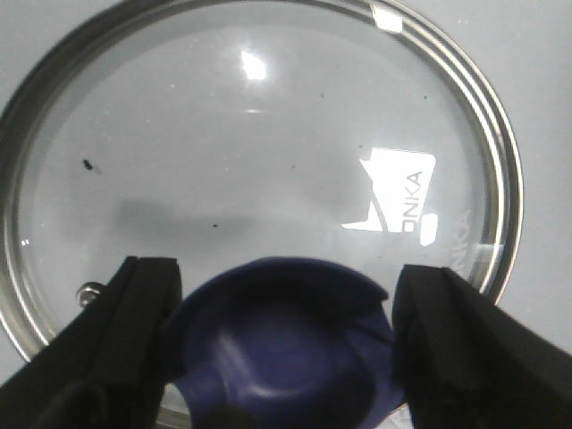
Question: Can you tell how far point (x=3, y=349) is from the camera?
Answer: Maybe 5.8in.

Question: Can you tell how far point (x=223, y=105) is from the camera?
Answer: Maybe 5.1in.

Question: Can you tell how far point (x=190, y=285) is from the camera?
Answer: Maybe 5.9in.

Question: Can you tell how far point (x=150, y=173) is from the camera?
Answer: Maybe 5.3in.

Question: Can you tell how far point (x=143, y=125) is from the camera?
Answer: Maybe 5.0in.

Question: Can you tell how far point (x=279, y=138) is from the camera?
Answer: Maybe 5.3in.

